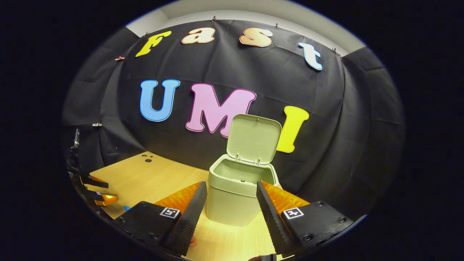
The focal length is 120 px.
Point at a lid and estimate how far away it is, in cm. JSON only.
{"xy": [255, 131], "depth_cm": 42.2}
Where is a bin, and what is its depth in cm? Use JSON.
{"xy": [242, 167], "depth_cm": 46.7}
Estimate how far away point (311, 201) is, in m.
0.557
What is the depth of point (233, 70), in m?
0.520
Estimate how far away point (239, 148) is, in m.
0.454
